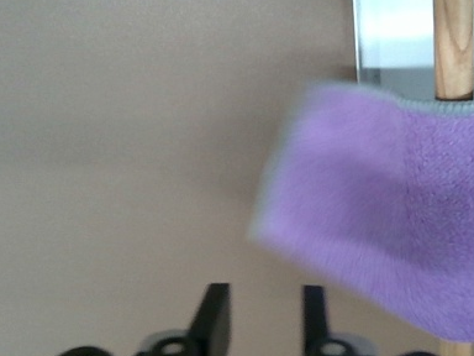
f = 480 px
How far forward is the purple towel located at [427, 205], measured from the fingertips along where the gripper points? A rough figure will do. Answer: About 3 cm.
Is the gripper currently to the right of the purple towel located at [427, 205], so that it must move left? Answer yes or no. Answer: No
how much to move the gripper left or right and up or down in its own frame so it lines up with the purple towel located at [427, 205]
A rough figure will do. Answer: 6 cm right, 4 cm up.
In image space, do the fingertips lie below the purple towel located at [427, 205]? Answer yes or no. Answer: Yes.
